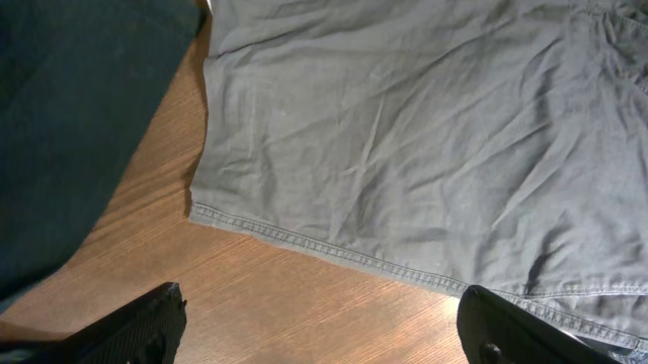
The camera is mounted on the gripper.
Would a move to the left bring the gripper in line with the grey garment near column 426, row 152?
No.

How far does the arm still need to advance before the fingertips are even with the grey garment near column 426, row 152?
0.210 m.

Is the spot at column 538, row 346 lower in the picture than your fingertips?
Yes.

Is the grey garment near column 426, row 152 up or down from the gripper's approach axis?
Down.

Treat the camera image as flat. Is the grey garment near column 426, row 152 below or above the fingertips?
Above.

